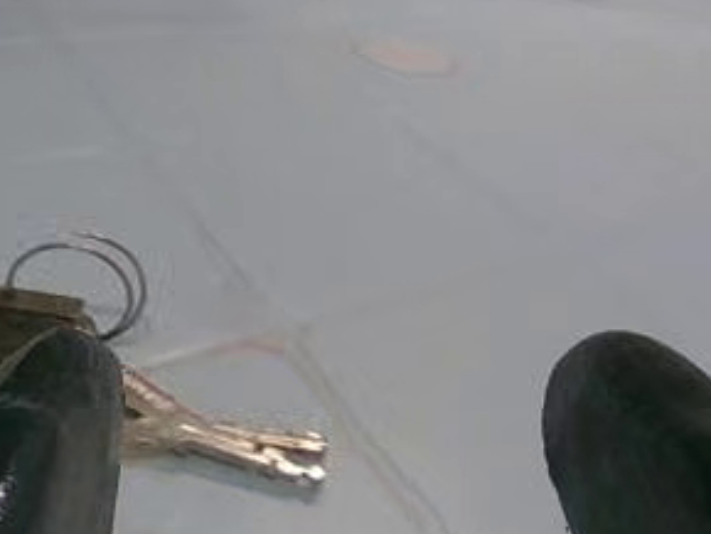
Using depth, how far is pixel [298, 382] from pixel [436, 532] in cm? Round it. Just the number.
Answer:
5
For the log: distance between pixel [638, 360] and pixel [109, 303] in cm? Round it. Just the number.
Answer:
17
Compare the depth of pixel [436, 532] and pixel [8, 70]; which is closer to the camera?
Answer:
pixel [436, 532]
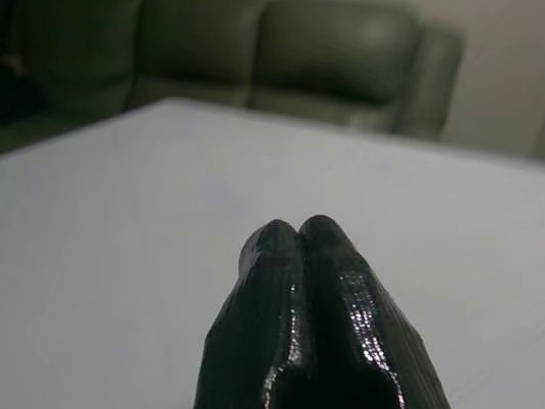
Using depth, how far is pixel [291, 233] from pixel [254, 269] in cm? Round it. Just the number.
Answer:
2
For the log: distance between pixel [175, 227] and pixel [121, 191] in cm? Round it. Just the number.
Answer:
9
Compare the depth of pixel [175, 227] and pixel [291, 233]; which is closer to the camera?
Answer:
pixel [291, 233]
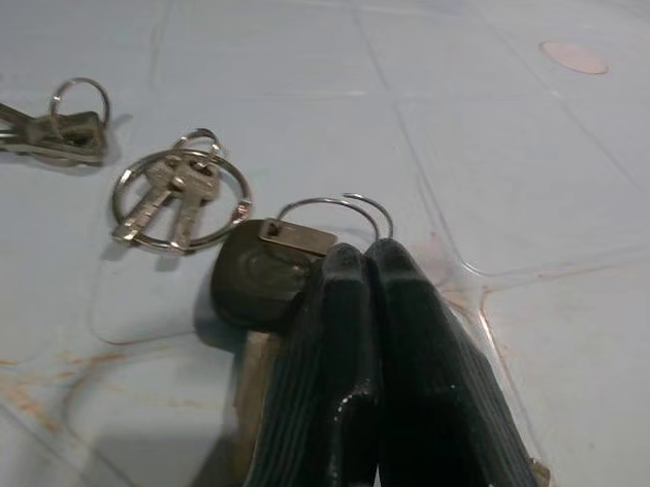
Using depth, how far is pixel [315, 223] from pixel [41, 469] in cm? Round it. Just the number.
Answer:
9
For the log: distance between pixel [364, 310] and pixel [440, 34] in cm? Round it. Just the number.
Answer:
25
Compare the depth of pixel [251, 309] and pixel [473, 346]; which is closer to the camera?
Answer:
pixel [473, 346]
